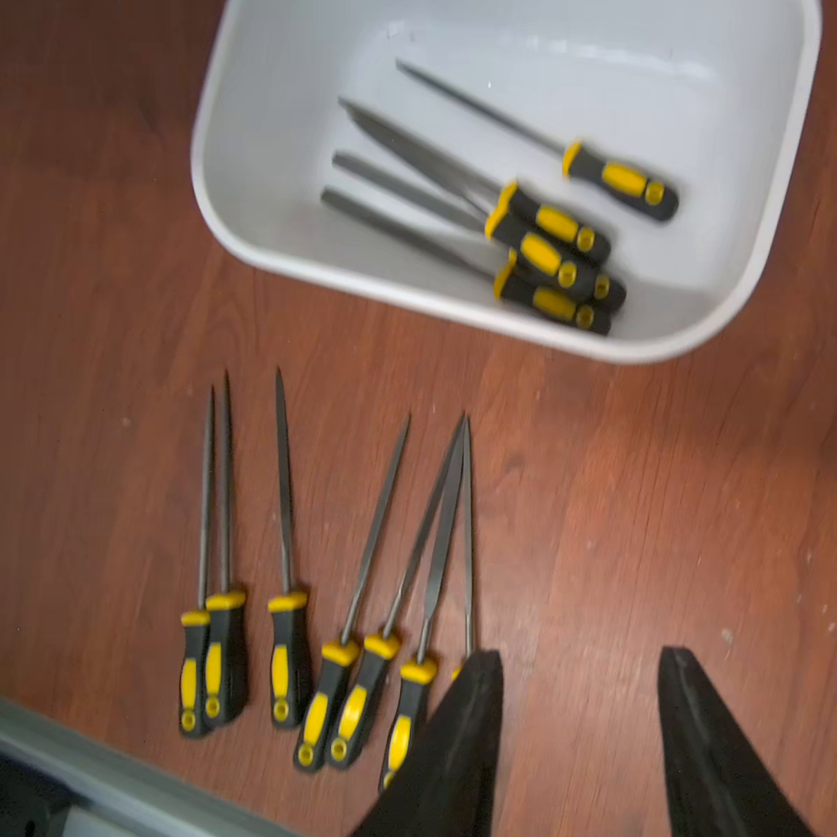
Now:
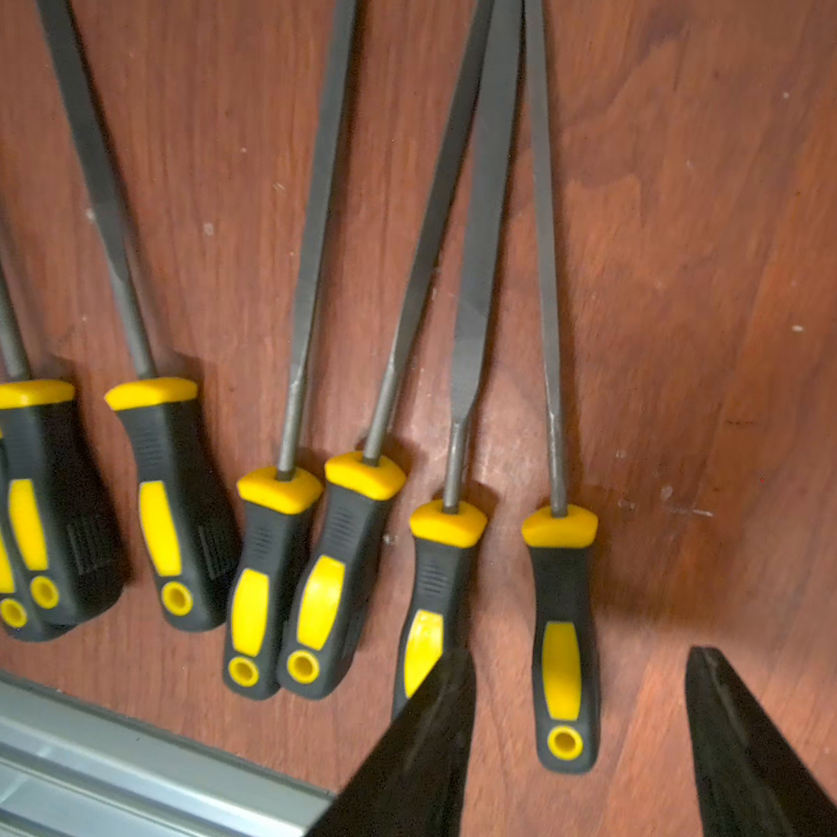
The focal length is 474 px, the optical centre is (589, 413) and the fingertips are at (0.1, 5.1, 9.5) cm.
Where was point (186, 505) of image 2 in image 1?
[294, 658]
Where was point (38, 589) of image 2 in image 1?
[209, 705]
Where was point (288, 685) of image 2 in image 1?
[329, 761]
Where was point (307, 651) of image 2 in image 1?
[342, 740]
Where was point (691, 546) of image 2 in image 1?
[533, 688]
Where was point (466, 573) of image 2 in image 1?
[424, 697]
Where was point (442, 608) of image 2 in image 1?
[411, 716]
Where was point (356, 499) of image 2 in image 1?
[376, 657]
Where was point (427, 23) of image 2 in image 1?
[427, 456]
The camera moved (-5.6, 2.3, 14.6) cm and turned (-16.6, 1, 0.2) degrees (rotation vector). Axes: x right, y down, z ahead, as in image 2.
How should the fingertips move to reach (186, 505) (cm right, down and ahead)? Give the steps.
In image 1: (294, 658)
Lens distortion: small
With the camera's turn undone = (294, 658) rotated by (16.6, -1, -0.2) degrees = (312, 505)
Parallax in x = 312 − 186 = 126 px
Pixels from centre = 312 − 589 = -277 px
Depth = (focal length × move right − pixels from centre × move ahead) ÷ parallax = (474 × (-5.6) − (-277) × 14.6) ÷ 126 = (-2654.4 − (-4044.2)) ÷ 126 = 1389.8 ÷ 126 = 11.0 cm
Right of the camera = (x − centre x) × depth ÷ focal length = (186 − 589) × 11.0 ÷ 474 = -9.4 cm
Down from the camera = (y − centre y) × depth ÷ focal length = (505 − 413) × 11.0 ÷ 474 = 2.1 cm
Offset = (right, down, depth) − fingertips = (-9.4, 2.1, 11.0) − (0.1, 5.1, 9.5) = (-9.5, -3.0, 1.5) cm
Between the fingers? no
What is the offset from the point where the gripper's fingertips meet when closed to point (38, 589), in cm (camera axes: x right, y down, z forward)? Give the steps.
In image 1: (209, 705)
Lens distortion: small
With the camera's turn undone = (209, 705) rotated by (16.6, -1, -0.2) degrees = (243, 544)
Parallax in x = 243 − 38 = 205 px
Pixels from centre = 243 − 589 = -346 px
Depth = (focal length × move right − pixels from centre × move ahead) ÷ parallax = (474 × (-5.6) − (-346) × 14.6) ÷ 205 = (-2654.4 − (-5051.6)) ÷ 205 = 2397.2 ÷ 205 = 11.7 cm
Right of the camera ≈ -13.7 cm
Down from the camera ≈ 4.1 cm
Offset = (right, down, depth) − fingertips = (-13.7, 4.1, 11.7) − (0.1, 5.1, 9.5) = (-13.8, -1.0, 2.2) cm
Between the fingers? no
